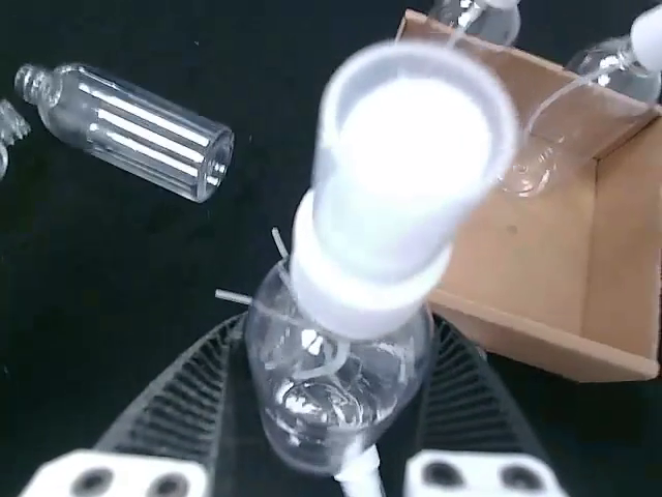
* **depth at the box at (517, 331):** 204mm
* **lens-to-held bottle at (341, 393) distance:** 101mm
* **range to the spot at (46, 360):** 218mm
* **the spot at (501, 350) camera range:** 242mm
* **distance between the held bottle at (341, 393) and the spot at (139, 464):** 42mm
* **measured distance the spot at (389, 281) to the box at (517, 331):** 156mm
* **true distance the spot at (599, 296) to the spot at (46, 360):** 273mm
